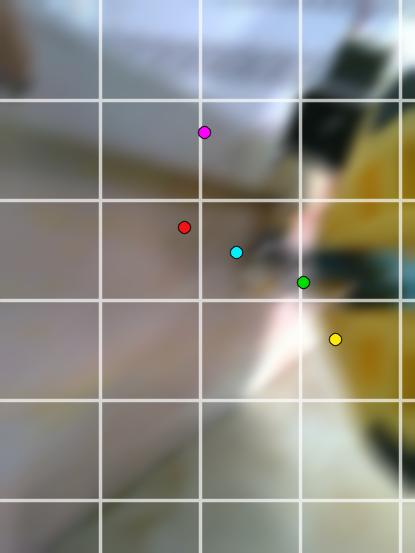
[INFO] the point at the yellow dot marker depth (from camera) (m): 0.080
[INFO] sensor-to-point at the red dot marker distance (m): 0.067
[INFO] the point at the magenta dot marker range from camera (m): 0.062
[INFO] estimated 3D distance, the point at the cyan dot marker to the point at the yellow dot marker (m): 0.031
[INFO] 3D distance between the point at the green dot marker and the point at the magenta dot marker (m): 0.041
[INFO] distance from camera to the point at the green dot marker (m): 0.081
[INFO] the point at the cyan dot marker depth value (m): 0.086
